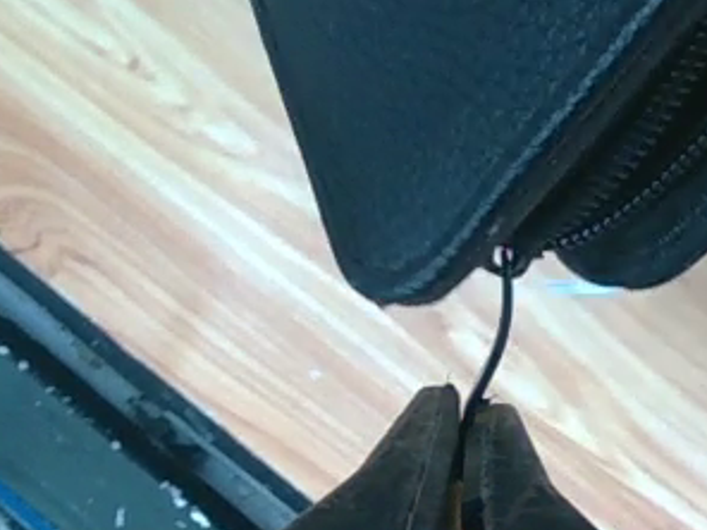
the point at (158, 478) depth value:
29.9 cm
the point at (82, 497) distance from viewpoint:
32.6 cm
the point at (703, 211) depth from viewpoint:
13.9 cm
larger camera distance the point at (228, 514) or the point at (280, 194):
The point at (228, 514)
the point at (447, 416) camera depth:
12.8 cm
